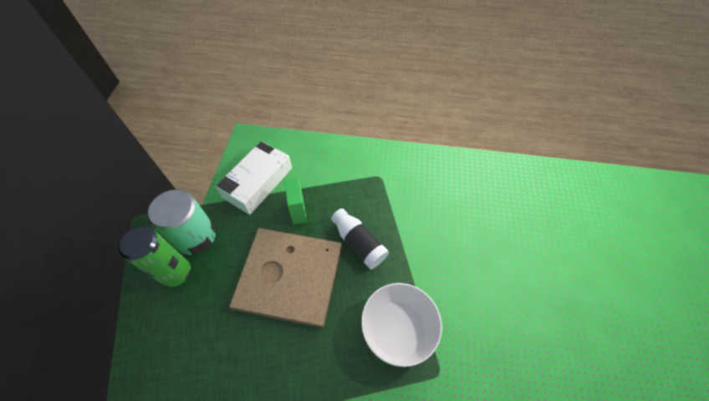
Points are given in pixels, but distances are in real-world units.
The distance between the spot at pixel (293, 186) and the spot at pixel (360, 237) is 15.0 centimeters.
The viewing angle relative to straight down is 31°.
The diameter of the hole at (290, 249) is 1.5 centimeters.
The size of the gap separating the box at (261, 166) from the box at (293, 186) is 4.4 centimeters.
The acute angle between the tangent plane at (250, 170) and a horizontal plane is 0°.
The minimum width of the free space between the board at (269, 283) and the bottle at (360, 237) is 0.7 centimeters.
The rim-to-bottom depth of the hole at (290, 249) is 0.8 centimeters.
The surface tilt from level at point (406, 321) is 0°.
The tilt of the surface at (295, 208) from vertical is 1°.
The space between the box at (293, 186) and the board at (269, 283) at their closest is 2.7 centimeters.
